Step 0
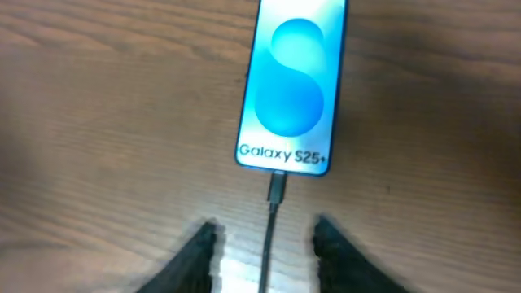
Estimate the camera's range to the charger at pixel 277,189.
20.6 centimetres

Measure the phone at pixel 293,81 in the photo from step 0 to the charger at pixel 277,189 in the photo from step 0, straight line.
8.6 centimetres

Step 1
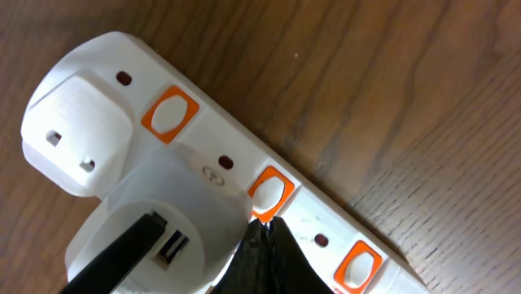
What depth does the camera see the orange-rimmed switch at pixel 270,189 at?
11.7 centimetres

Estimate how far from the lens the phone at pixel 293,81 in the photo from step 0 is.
21.2 centimetres

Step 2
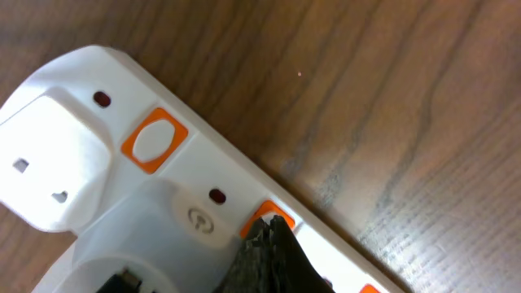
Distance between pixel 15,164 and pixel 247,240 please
9.0 centimetres

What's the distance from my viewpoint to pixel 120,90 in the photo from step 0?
24.3 centimetres

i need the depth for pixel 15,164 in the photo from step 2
9.6 centimetres

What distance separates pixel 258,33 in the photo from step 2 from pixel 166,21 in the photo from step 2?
3.9 centimetres

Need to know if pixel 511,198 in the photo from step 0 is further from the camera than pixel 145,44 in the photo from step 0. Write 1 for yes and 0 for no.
0

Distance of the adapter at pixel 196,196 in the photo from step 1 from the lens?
8.4 centimetres

